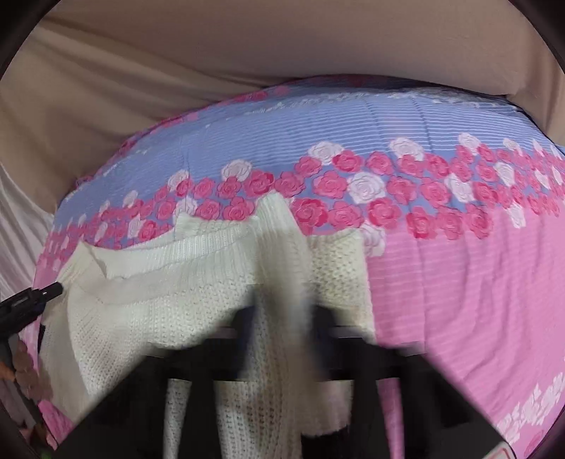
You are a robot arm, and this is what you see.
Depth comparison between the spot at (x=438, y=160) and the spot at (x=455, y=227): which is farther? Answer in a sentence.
The farther one is the spot at (x=438, y=160).
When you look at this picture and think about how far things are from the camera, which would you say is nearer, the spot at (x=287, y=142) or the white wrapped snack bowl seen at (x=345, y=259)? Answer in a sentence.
I can't find the white wrapped snack bowl in this picture.
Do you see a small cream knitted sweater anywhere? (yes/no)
yes
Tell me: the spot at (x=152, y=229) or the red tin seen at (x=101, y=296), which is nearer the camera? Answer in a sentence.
I can't find the red tin in this picture.
